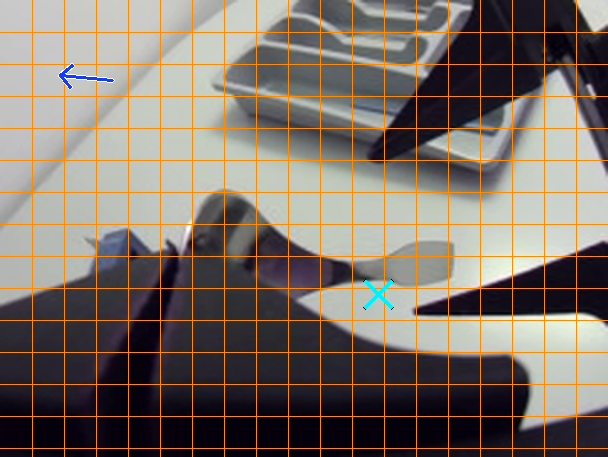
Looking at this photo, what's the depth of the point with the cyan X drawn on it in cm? ~47.5 cm.
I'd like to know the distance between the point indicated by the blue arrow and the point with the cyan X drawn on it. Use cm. ~56.7 cm.
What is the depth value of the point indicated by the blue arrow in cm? ~74.3 cm.
